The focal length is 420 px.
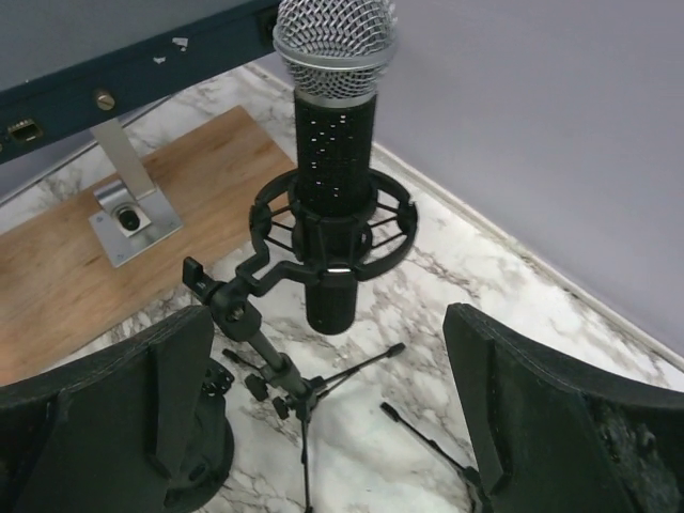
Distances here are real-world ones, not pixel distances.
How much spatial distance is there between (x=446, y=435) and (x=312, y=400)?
0.455 ft

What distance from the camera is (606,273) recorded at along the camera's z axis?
444 millimetres

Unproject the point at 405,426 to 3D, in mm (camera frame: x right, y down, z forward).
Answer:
(61, 169, 421)

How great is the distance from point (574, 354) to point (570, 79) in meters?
0.276

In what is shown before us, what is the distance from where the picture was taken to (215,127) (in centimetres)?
63.3

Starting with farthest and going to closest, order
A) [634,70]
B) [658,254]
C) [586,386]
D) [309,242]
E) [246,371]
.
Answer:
1. [246,371]
2. [658,254]
3. [634,70]
4. [309,242]
5. [586,386]

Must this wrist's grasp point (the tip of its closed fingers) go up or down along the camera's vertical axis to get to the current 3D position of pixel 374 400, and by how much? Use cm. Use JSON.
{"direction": "down", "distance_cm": 12.8}

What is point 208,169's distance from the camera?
592 millimetres

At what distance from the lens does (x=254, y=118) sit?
655 mm

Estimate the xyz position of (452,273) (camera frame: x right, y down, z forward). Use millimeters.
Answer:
(128, 17, 499)

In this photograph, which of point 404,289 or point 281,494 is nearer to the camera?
point 281,494

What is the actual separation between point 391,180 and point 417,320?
24.9cm

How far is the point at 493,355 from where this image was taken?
102mm

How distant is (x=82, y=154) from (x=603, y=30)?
2.279ft

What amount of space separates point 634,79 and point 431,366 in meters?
0.309

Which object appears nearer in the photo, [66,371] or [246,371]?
[66,371]

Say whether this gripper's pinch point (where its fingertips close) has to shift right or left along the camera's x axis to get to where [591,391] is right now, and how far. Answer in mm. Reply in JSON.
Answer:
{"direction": "right", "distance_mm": 47}

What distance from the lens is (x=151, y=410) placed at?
10.1 cm

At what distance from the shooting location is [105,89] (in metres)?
0.262

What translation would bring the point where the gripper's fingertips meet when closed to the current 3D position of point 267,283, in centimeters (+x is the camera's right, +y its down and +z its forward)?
(-3.3, -0.7, 6.4)

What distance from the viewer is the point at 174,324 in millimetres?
121

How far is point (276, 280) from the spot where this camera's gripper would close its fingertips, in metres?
0.074

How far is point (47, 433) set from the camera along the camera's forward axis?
67 mm

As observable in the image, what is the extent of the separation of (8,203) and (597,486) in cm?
77.5

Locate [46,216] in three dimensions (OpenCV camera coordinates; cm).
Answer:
(-41.5, -5.9, 57.6)

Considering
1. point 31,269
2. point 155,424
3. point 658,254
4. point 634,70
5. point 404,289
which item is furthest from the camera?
point 31,269

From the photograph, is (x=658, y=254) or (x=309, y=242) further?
(x=658, y=254)
